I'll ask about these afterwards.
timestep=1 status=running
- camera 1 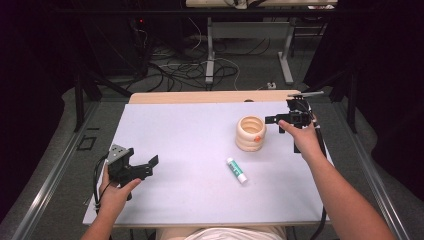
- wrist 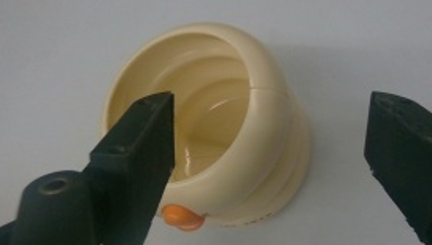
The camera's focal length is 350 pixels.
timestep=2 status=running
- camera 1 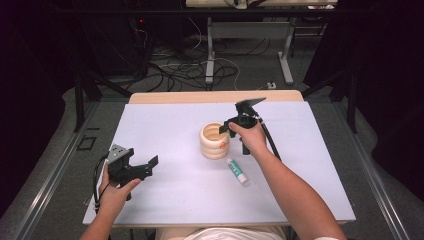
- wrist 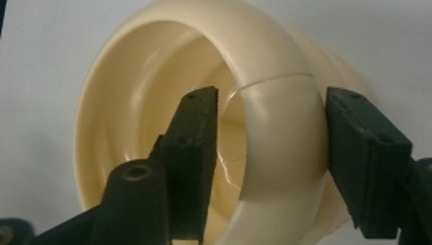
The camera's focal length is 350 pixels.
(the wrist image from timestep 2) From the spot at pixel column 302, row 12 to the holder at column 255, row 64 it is 0.13 metres.
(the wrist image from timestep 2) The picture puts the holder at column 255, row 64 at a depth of 0.08 metres.
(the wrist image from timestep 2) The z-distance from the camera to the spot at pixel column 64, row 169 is 0.33 metres.
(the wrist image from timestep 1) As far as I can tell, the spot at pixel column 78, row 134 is 0.32 metres from the camera.
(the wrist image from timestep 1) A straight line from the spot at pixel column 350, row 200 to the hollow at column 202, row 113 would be 0.11 metres long.
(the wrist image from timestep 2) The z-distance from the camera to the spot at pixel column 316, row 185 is 0.09 metres.
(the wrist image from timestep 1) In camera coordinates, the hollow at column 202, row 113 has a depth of 0.21 metres.
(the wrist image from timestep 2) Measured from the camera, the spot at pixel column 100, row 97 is 0.14 metres away.
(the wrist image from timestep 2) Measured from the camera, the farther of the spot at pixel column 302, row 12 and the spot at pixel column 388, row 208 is the spot at pixel column 302, row 12.
